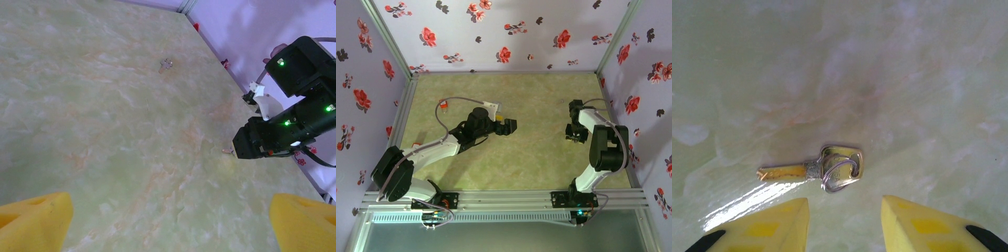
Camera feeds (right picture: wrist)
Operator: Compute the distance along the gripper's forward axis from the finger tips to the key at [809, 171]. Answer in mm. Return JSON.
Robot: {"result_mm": 17}
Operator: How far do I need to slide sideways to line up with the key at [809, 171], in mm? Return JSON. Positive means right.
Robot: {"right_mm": -18}
